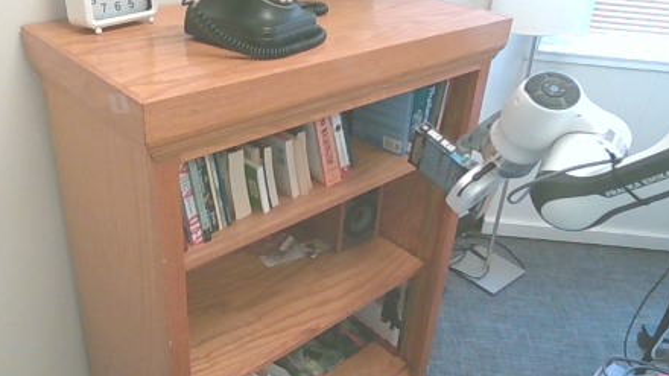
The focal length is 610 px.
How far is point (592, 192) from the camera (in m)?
0.756
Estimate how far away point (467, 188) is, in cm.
93.1
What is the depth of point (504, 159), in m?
0.903
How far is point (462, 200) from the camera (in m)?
0.953
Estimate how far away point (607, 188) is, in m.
0.740
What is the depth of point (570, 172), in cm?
78.8
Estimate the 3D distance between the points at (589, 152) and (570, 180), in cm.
5.4
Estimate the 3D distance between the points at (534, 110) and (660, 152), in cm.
16.3
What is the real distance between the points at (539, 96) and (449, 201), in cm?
24.1
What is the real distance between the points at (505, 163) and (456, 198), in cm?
9.6
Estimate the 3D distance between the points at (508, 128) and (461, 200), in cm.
14.9
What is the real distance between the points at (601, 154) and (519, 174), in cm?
14.1
